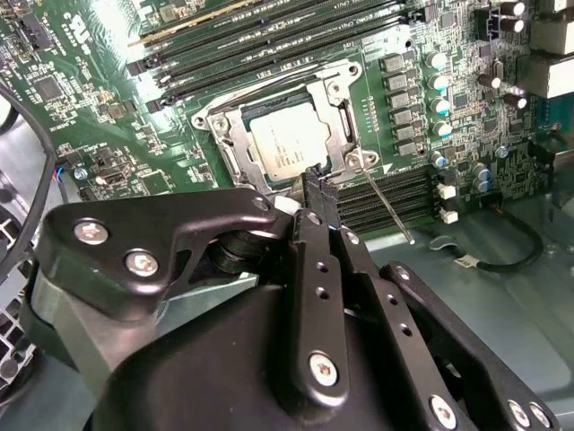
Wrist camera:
Prompt: In this photo, does pixel (x=306, y=13) lie less than 44 cm from the point the shot was taken from?
Response: Yes

Prompt: In this photo, does pixel (x=123, y=128) lie less than 14 cm from the point the shot was taken from?
Response: No

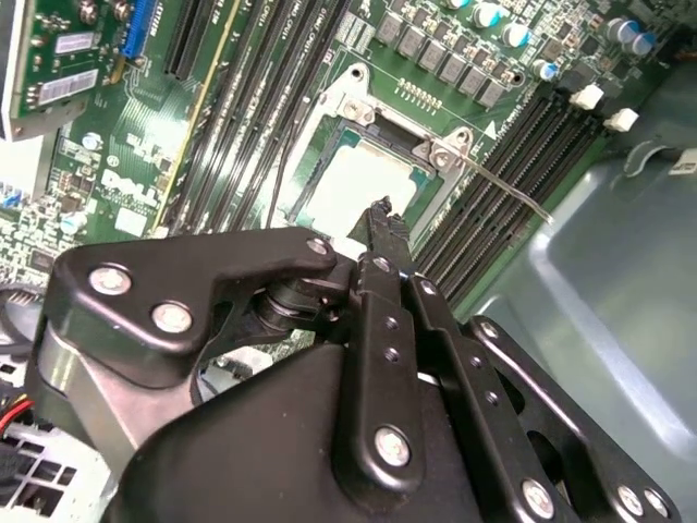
Prompt: In this photo, does pixel (x=663, y=434) lie less than 30 cm from the point the shot was taken from?
Response: Yes

Prompt: In this photo, does pixel (x=671, y=446) lie less than 32 cm from the point the shot was taken from?
Response: Yes

